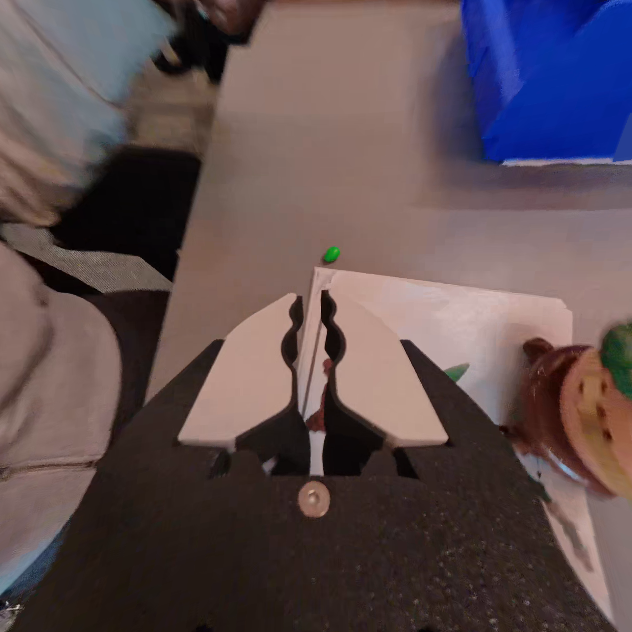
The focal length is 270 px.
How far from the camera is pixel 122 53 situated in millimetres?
178

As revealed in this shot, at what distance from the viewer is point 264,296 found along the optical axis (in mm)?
198

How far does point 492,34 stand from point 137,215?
33.2 cm

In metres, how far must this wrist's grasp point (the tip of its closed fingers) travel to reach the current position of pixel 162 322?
0.278

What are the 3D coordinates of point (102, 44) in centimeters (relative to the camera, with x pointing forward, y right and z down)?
(17.1, -13.8, -17.5)

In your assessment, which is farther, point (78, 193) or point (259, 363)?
point (78, 193)

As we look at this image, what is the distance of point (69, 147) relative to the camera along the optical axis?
0.208m

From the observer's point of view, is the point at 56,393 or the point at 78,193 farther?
the point at 78,193

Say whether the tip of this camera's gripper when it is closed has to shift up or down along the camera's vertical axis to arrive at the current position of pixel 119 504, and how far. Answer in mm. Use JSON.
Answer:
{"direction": "down", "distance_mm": 47}

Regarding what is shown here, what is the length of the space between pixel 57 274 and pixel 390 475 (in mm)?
532

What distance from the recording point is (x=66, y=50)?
0.168 m

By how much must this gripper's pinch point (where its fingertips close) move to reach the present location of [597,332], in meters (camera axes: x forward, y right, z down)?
(0.037, 0.193, 0.022)

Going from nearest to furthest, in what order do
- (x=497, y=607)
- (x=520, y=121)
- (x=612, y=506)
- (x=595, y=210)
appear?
(x=497, y=607) < (x=612, y=506) < (x=520, y=121) < (x=595, y=210)

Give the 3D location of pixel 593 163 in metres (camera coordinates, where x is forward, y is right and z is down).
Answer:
(0.216, 0.226, -0.124)

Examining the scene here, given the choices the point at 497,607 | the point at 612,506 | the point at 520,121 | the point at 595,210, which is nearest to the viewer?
the point at 497,607

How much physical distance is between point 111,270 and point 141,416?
122.1cm

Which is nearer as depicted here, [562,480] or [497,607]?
[497,607]

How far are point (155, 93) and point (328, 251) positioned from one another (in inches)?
65.94

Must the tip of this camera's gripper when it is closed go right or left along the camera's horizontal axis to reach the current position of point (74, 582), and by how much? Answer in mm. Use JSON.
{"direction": "left", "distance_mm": 37}

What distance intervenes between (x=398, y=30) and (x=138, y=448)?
0.402 meters

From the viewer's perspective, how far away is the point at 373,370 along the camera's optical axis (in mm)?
82

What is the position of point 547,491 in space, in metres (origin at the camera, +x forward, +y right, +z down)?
(0.155, 0.135, 0.102)

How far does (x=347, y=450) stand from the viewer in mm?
167

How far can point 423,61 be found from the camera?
0.255 meters

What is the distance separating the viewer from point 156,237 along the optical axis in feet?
0.886

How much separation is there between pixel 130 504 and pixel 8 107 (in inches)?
10.80

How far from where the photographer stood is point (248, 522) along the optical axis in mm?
46
